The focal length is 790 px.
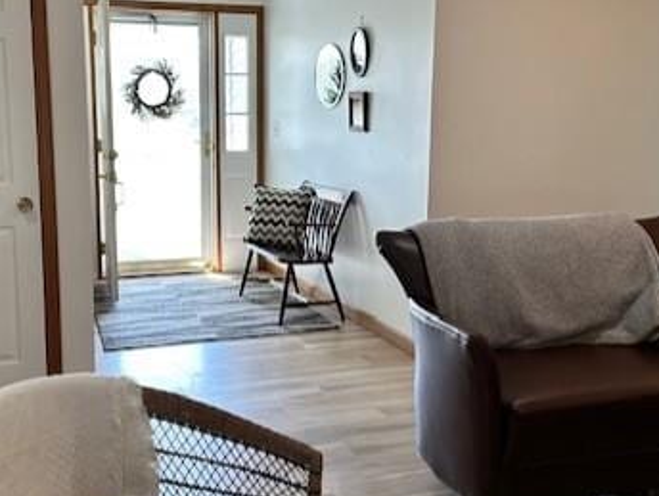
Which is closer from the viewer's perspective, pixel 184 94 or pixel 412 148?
pixel 412 148

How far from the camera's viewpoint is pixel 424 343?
2.68 metres

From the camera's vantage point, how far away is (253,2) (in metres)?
6.32

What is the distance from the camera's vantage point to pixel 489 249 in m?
2.93

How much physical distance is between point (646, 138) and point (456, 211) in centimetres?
120

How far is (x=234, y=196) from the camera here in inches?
255

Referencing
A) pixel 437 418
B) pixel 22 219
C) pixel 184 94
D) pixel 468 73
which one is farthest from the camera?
pixel 184 94

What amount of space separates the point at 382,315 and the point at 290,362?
0.75 m

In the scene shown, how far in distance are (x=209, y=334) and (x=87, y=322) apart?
1.29m

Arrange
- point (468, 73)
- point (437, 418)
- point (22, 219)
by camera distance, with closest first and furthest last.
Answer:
point (437, 418)
point (22, 219)
point (468, 73)

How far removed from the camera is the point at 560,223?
10.2 feet

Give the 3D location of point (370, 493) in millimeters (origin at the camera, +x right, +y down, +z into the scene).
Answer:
(143, 868, 2834)

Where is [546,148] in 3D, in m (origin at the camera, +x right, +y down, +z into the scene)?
(1.14, -0.53, 4.29)

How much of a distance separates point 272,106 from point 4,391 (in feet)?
16.5

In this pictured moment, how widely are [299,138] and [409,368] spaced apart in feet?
7.39

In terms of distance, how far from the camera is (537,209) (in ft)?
14.1

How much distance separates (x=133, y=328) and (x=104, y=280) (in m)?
1.07

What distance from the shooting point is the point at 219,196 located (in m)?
6.44

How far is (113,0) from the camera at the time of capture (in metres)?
5.82

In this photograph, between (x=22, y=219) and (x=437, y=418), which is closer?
(x=437, y=418)

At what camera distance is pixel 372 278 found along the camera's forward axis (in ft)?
16.0

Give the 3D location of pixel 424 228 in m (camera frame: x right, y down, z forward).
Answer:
(0.34, -0.07, 2.89)
